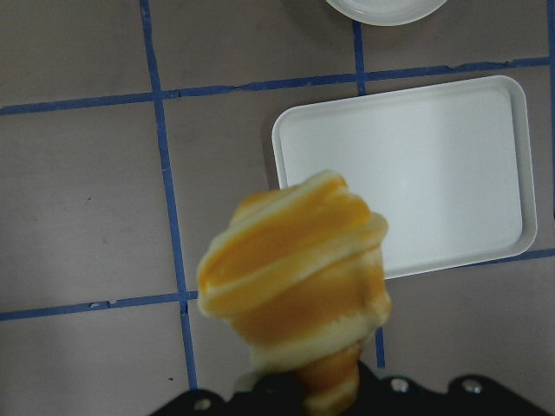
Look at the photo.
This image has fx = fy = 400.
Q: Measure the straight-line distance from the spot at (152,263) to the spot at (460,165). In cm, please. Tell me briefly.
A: Around 39.6 centimetres.
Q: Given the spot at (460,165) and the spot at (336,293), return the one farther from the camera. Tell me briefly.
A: Farther: the spot at (460,165)
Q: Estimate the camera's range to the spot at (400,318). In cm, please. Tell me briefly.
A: Depth: 51.3 centimetres.
